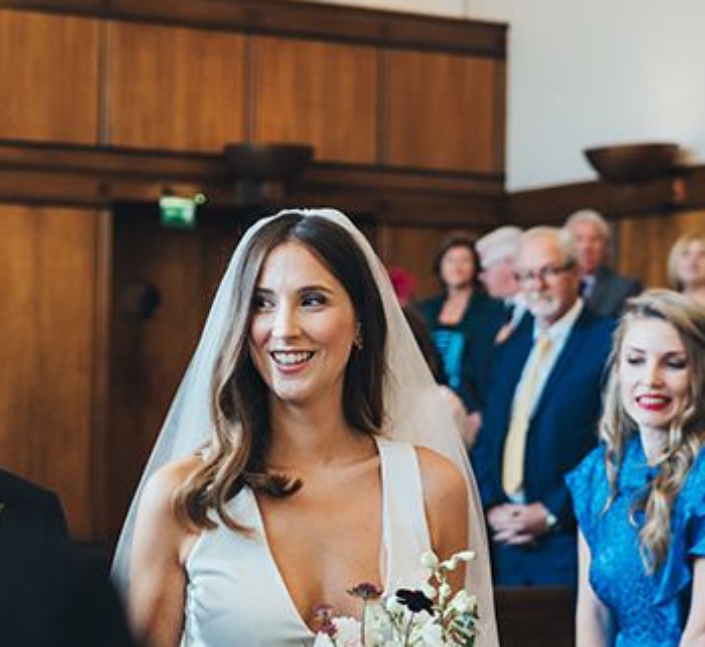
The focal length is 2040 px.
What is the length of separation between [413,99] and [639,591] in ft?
35.8

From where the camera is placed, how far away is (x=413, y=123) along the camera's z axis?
15.4 m

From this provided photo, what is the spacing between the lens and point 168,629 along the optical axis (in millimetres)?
3801

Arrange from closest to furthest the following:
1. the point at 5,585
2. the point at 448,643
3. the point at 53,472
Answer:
the point at 5,585, the point at 448,643, the point at 53,472

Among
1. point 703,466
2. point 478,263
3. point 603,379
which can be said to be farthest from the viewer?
point 478,263

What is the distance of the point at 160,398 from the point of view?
1519 centimetres

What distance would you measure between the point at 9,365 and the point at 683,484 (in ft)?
31.9

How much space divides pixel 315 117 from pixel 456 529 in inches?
448

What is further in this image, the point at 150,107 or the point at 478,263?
the point at 150,107

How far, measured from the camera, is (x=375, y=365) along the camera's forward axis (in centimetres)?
397

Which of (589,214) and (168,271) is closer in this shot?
(589,214)

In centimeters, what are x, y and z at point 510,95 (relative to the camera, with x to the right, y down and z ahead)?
(122, -175, 1568)

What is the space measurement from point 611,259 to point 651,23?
1675 mm

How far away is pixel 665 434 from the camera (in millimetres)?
4826

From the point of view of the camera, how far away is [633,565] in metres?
4.76

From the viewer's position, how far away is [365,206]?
15.2 metres

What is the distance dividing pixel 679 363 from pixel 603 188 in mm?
9289

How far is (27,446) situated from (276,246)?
10.4 m

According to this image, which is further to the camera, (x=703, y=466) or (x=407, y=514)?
(x=703, y=466)

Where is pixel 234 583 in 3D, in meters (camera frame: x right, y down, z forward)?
(-0.21, 0.47, 3.71)

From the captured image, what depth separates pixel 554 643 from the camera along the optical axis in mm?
6945

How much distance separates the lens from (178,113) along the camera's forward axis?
577 inches

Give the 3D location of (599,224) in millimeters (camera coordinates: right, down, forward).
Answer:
(1238, -496, 10210)
